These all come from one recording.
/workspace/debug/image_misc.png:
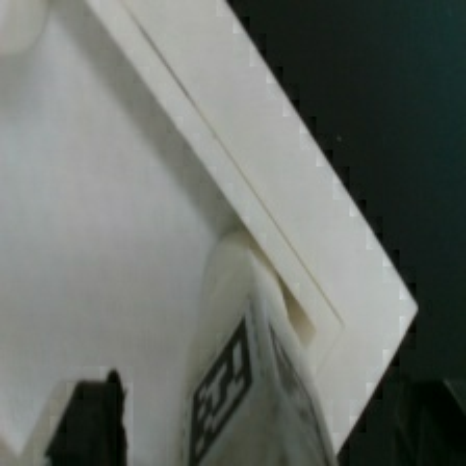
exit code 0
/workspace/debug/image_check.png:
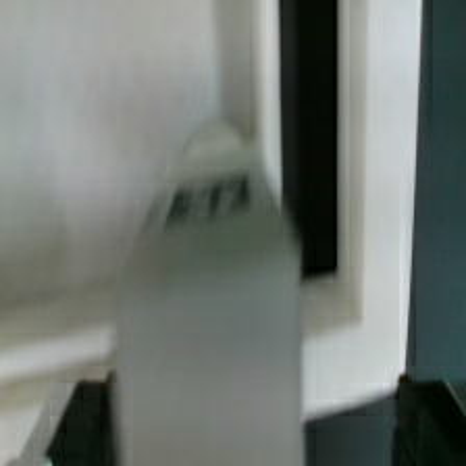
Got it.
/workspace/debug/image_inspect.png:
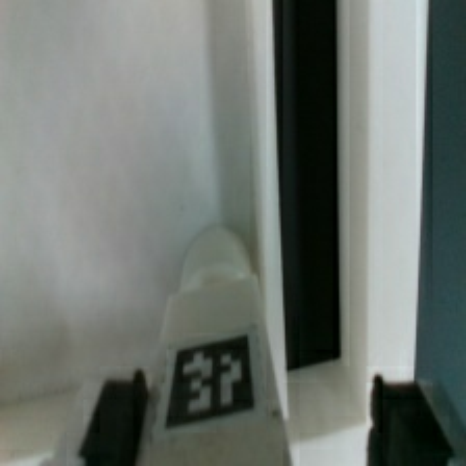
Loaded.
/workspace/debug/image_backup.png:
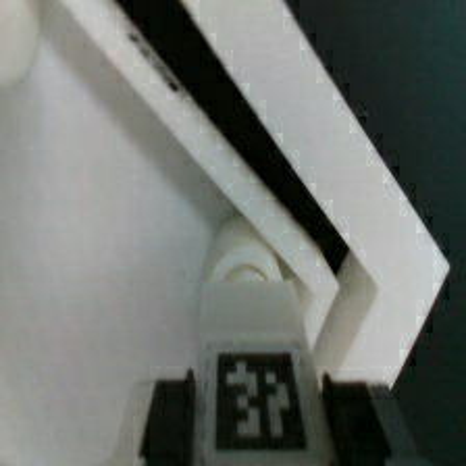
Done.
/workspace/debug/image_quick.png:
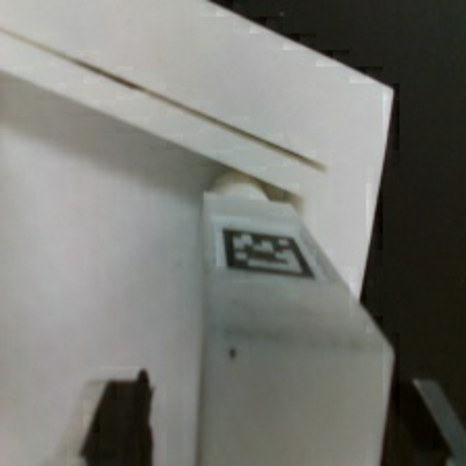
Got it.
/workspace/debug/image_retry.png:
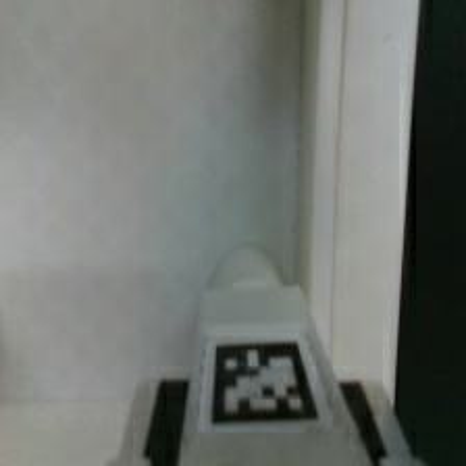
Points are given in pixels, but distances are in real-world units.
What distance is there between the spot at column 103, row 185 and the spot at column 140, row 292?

27 millimetres

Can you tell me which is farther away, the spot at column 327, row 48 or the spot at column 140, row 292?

the spot at column 140, row 292

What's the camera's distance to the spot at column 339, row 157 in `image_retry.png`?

98 millimetres

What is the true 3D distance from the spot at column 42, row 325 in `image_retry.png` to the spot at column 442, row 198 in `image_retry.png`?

160 millimetres

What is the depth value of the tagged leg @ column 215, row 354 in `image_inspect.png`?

78 millimetres

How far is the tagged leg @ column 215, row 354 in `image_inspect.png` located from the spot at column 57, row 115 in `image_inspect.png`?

93 millimetres

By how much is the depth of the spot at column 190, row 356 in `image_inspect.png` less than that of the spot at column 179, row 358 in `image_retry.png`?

55 millimetres

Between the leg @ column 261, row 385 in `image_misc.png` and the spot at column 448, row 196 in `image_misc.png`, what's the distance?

120 millimetres

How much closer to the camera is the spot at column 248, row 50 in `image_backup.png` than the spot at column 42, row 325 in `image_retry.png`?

25 millimetres

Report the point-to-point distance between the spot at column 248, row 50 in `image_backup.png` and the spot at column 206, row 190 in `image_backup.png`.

46 millimetres

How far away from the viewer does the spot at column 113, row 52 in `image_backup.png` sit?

113 millimetres

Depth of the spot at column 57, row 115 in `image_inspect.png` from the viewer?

130 millimetres

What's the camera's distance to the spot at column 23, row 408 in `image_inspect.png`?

145 millimetres

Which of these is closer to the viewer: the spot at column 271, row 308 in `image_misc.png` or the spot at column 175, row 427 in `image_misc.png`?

the spot at column 271, row 308 in `image_misc.png`

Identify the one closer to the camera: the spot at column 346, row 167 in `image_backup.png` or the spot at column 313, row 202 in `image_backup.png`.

the spot at column 346, row 167 in `image_backup.png`

